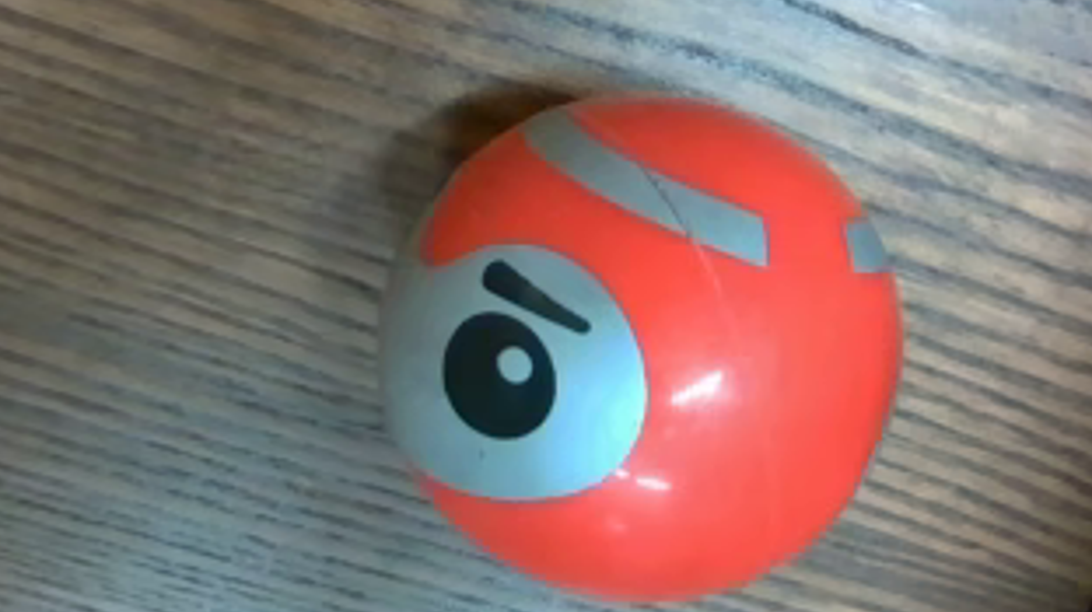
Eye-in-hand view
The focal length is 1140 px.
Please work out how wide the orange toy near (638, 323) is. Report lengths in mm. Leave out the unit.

53

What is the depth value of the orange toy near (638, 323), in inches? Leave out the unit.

4.2

